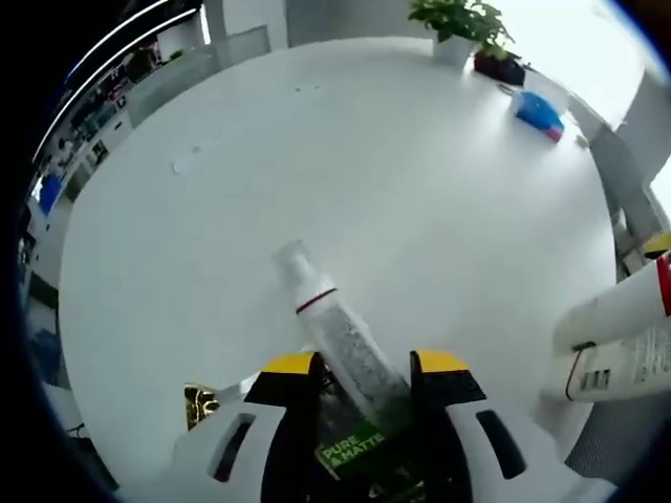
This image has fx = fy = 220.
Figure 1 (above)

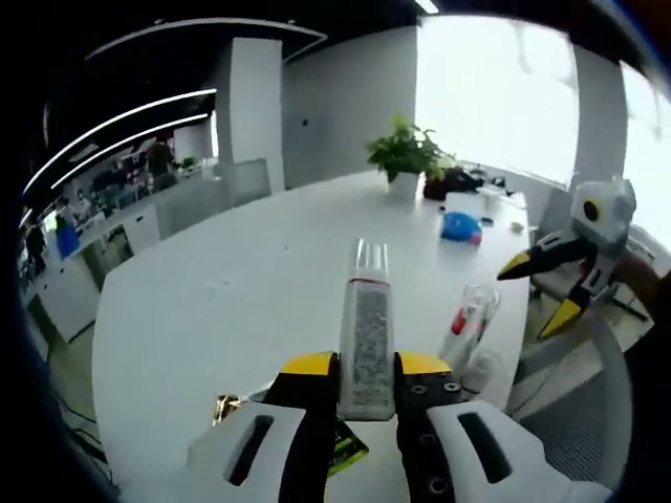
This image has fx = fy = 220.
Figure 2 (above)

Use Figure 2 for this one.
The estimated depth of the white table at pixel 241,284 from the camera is 45.9 cm.
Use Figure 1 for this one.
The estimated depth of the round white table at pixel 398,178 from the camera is 19.8 cm.
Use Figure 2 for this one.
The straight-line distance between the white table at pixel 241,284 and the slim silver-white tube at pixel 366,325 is 43.7 cm.
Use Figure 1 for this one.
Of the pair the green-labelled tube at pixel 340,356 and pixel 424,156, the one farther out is pixel 424,156.
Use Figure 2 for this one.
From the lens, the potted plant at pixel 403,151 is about 85.3 cm away.
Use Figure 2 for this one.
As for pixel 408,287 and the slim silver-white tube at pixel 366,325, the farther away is pixel 408,287.
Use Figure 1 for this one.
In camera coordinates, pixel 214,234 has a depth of 16.5 cm.
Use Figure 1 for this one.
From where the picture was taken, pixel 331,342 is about 11.0 cm away.
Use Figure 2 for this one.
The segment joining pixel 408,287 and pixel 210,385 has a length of 41.6 cm.
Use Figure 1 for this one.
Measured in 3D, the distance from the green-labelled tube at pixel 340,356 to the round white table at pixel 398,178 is 16.3 cm.
